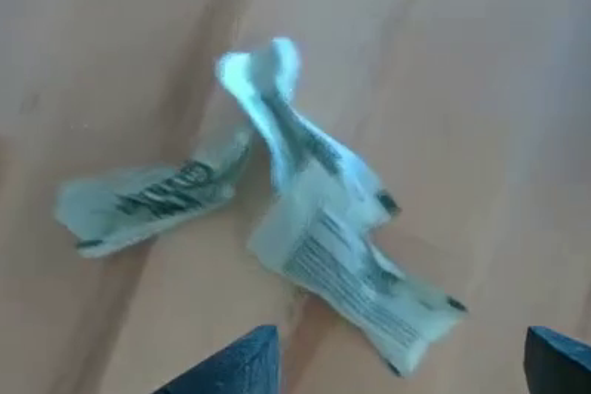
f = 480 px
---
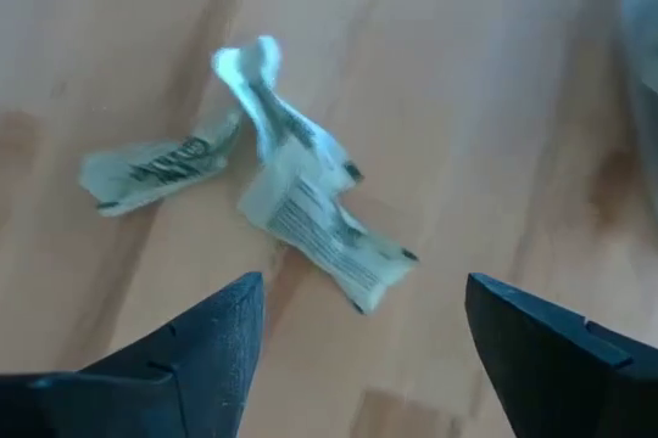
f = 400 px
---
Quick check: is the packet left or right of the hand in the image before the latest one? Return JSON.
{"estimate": "left"}

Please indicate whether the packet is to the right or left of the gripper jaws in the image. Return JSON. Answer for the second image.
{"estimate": "left"}

